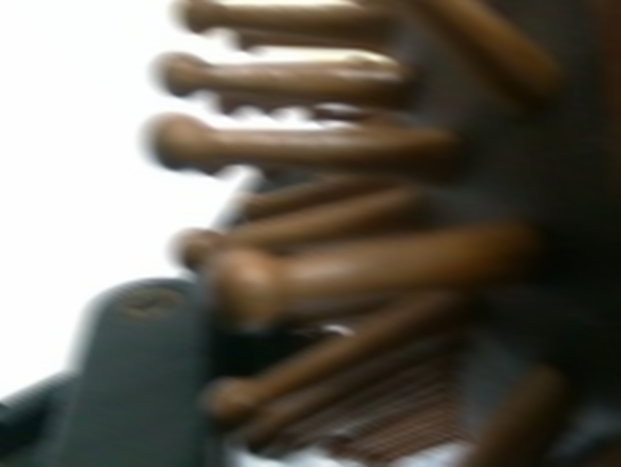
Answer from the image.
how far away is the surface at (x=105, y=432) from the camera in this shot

~7.2 centimetres

